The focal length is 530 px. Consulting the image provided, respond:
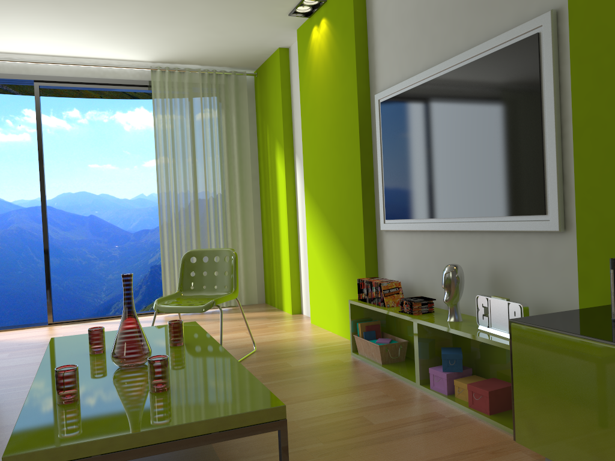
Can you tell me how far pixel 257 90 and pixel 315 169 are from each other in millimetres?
1887

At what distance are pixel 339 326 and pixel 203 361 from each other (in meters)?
2.07

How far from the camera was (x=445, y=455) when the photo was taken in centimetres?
207

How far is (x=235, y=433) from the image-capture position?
166 cm

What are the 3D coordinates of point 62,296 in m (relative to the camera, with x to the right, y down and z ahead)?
(-5.04, 1.35, 10.95)

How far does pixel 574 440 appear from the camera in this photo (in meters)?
1.53

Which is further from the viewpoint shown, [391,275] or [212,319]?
[212,319]

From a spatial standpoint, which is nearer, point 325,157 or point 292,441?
point 292,441

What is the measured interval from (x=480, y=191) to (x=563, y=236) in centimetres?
53

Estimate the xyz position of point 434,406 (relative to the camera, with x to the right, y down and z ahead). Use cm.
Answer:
(62, 86, 260)

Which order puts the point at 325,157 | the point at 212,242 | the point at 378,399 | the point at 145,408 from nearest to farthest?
the point at 145,408 → the point at 378,399 → the point at 325,157 → the point at 212,242

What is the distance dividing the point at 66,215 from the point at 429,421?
1026 cm

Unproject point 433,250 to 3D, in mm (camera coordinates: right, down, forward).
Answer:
(753, 120, 3172)

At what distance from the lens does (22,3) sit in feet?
12.9

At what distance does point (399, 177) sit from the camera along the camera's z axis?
3429mm

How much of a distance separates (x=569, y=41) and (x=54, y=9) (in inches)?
144

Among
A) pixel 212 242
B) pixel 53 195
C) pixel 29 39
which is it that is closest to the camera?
pixel 29 39

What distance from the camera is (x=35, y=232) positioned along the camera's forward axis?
10.7 metres

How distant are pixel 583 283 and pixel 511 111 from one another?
87 centimetres

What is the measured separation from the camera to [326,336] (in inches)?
167

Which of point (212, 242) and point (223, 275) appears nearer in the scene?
point (223, 275)

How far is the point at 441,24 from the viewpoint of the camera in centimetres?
299

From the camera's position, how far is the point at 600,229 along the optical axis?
2.00 m
